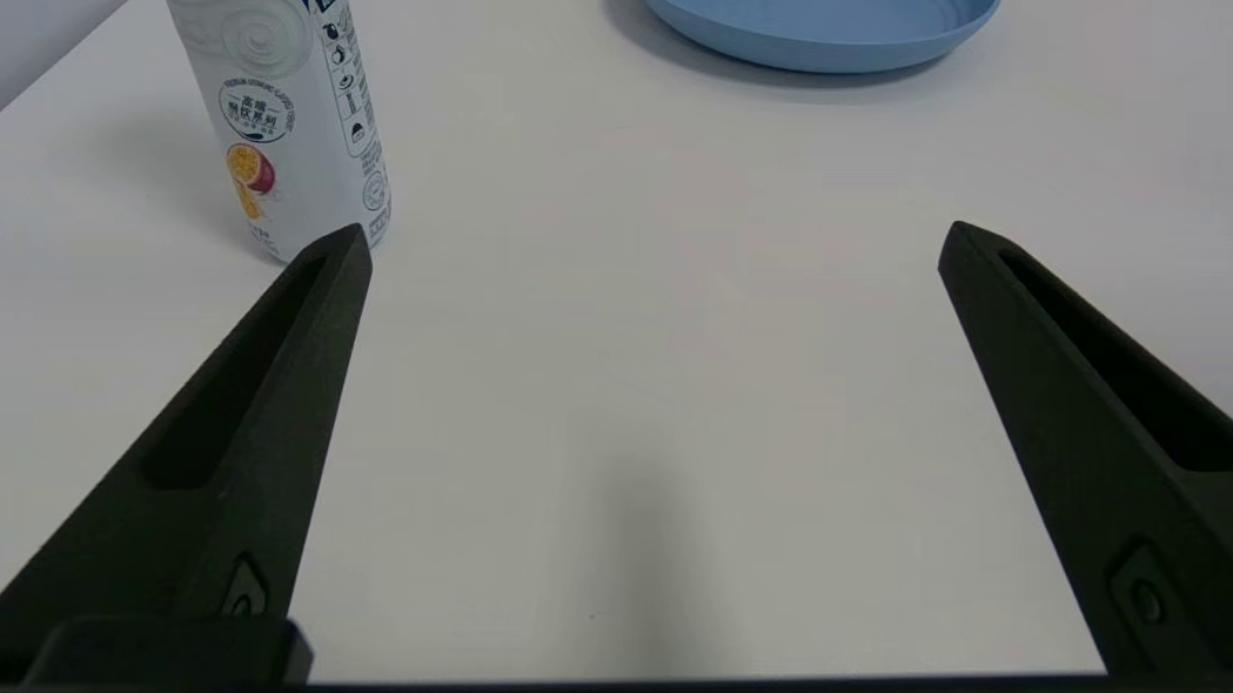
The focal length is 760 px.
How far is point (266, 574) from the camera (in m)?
0.077
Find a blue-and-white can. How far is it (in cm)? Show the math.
Position in the image: (256, 48)
Endpoints: (189, 61), (352, 20)
Apparent size = √((352 - 189)² + (61 - 20)²) = 168 px
True size ≈ 4.7 cm
Distance from the camera = focal length · true size / apparent size = 760 · 4.7 / 168 = 21.3 cm
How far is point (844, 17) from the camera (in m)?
0.412
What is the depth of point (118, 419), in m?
0.217
